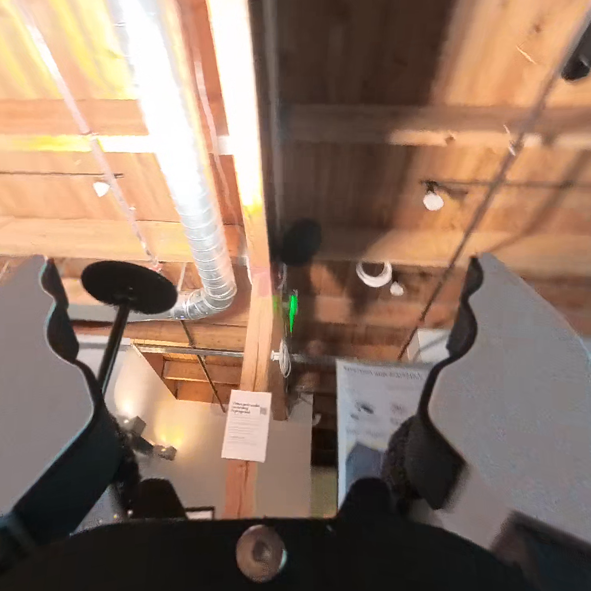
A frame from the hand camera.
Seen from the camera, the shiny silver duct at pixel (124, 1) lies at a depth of 1.4 m.
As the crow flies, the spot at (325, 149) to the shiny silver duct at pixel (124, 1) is 1.8 m.
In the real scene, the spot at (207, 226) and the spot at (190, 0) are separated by 1.2 m, point to point.
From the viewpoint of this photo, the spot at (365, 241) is 3.6 m away.
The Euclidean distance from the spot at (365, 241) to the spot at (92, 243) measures 2.4 m.
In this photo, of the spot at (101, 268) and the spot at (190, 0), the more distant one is the spot at (190, 0).
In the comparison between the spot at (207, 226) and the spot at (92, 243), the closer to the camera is the spot at (207, 226).
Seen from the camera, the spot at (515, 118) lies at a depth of 2.5 m.
